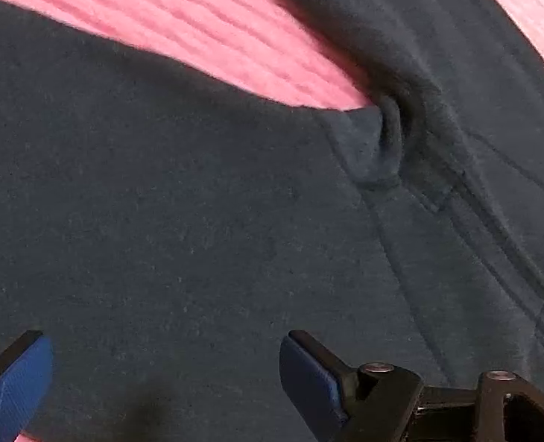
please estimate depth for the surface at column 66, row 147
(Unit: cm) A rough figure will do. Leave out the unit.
24
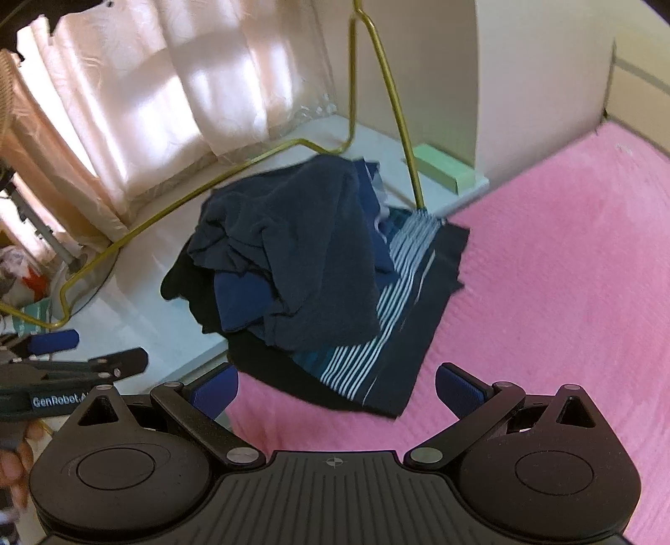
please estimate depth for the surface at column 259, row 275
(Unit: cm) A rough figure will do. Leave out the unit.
52
